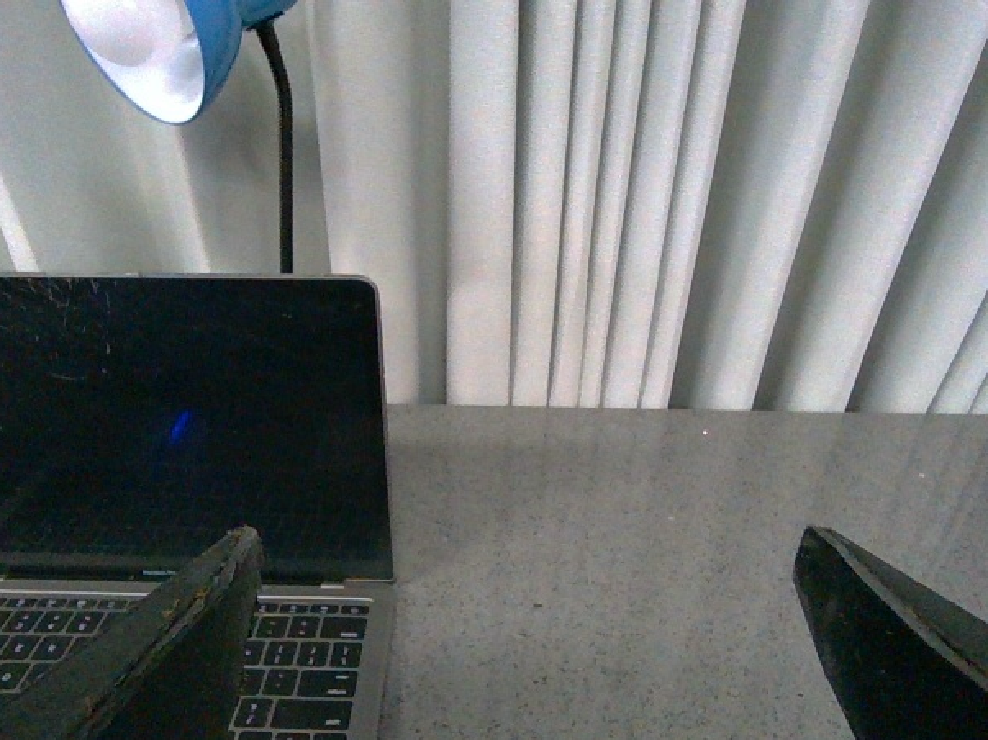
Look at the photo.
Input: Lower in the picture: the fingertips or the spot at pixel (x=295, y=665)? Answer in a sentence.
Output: The spot at pixel (x=295, y=665) is lower in the picture.
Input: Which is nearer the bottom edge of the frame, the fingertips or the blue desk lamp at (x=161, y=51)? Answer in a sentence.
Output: The fingertips are nearer the bottom of the frame than the blue desk lamp at (x=161, y=51).
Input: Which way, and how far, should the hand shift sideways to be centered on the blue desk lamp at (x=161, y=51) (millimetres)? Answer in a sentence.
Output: To line the gripper up with the blue desk lamp at (x=161, y=51), it needs to move 177 mm to the left.
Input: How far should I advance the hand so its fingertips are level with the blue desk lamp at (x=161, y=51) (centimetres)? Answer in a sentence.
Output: Along the gripper's pointing direction, the blue desk lamp at (x=161, y=51) lies ahead of the fingertips by 33.1 cm.
